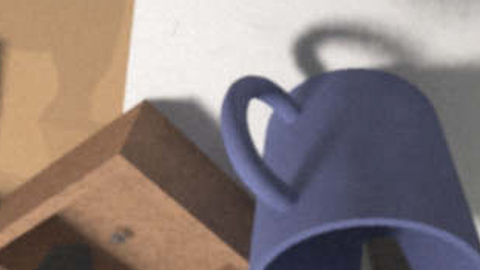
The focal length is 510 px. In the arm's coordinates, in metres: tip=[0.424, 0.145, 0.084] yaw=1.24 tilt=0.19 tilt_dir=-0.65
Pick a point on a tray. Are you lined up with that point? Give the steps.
Tray: pixel (158, 256)
Spot straight below the gripper: (267, 24)
Error right in the image ≈ -0.071 m
Error up in the image ≈ -0.157 m
Image right, in the arm's axes = (cos(yaw), sin(yaw)) = (cos(1.24), sin(1.24)) = (0.325, 0.946)
Image up, in the arm's axes = (-sin(yaw), cos(yaw)) = (-0.946, 0.325)
Move = error right * image right + error up * image up = -0.071 * (0.325, 0.946) + (-0.157) * (-0.946, 0.325) = (0.125, -0.118) m
New position = tip + move = (0.424, 0.145) + (0.125, -0.118) = (0.549, 0.027) m
Length of the move = sqrt(0.125^2 + (-0.118)^2) = 0.172 m
Lined up (within 0.02 m)? 0.172 >= 0.02, so no
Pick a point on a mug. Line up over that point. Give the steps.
Mug: pixel (348, 178)
Spot straight below the gripper: (267, 24)
Error right in the image ≈ 0.033 m
Error up in the image ≈ -0.022 m
Image right, in the arm's axes = (cos(yaw), sin(yaw)) = (cos(1.24), sin(1.24)) = (0.325, 0.946)
Image up, in the arm's axes = (-sin(yaw), cos(yaw)) = (-0.946, 0.325)
Move = error right * image right + error up * image up = 0.033 * (0.325, 0.946) + (-0.022) * (-0.946, 0.325) = (0.032, 0.024) m
New position = tip + move = (0.424, 0.145) + (0.032, 0.024) = (0.456, 0.169) m
Length of the move = sqrt(0.032^2 + 0.024^2) = 0.040 m
Lined up already (within 0.02 m)? 0.040 >= 0.02, so no
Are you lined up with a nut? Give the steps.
Nut: pixel (118, 232)
Spot straight below the gripper: (267, 24)
Error right in the image ≈ -0.089 m
Error up in the image ≈ -0.131 m
Image right, in the arm's axes = (cos(yaw), sin(yaw)) = (cos(1.24), sin(1.24)) = (0.325, 0.946)
Image up, in the arm's axes = (-sin(yaw), cos(yaw)) = (-0.946, 0.325)
Move = error right * image right + error up * image up = -0.089 * (0.325, 0.946) + (-0.131) * (-0.946, 0.325) = (0.095, -0.127) m
New position = tip + move = (0.424, 0.145) + (0.095, -0.127) = (0.519, 0.018) m
Length of the move = sqrt(0.095^2 + (-0.127)^2) = 0.159 m
Lined up (within 0.02 m)? 0.159 >= 0.02, so no
